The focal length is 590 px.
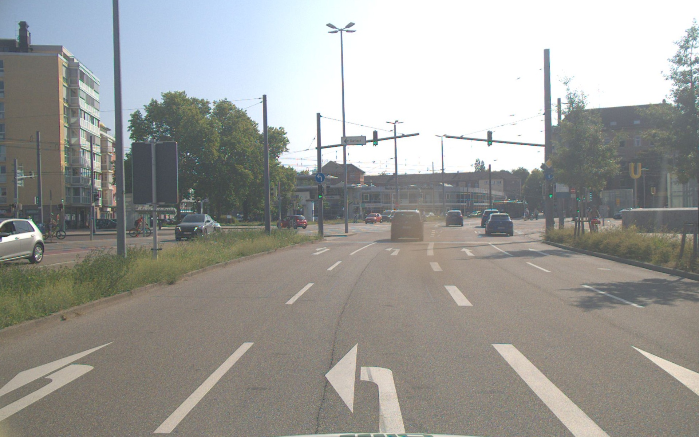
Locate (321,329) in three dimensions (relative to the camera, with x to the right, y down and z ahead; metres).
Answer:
(-0.46, 1.48, 7.98)

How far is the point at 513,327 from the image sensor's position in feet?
26.3

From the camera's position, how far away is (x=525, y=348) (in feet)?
22.6

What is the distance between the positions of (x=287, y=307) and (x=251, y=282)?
11.7 feet

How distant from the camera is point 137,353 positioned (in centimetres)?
654

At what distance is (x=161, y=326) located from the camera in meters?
8.07

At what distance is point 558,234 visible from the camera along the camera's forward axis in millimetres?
29597

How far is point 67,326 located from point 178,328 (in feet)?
5.18

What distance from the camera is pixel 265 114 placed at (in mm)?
29680

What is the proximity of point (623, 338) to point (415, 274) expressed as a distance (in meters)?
7.97

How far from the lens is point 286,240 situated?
2449cm

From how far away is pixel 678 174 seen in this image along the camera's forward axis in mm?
15992

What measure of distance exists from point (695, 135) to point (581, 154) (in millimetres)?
11034

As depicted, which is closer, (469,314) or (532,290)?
(469,314)

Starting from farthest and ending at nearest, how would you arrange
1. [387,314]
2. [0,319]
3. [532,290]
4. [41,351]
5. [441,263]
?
[441,263]
[532,290]
[387,314]
[0,319]
[41,351]

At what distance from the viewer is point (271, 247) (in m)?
22.1

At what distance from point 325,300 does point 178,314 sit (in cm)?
267

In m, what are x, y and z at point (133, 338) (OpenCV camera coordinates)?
(-2.77, 1.47, 7.34)

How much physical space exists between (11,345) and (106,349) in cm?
118

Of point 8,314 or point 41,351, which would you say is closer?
point 41,351

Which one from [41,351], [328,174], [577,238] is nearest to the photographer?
[41,351]

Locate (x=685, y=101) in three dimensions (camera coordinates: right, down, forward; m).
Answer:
(8.58, -2.80, 15.28)

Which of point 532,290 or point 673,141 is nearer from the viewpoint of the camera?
point 532,290
